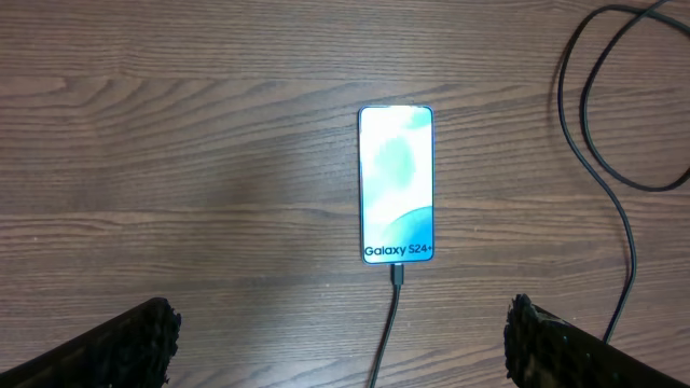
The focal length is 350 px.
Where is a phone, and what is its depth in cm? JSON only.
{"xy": [396, 127], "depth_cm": 34.6}
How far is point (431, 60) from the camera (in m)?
0.357
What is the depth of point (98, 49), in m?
0.316
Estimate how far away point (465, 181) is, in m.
0.370
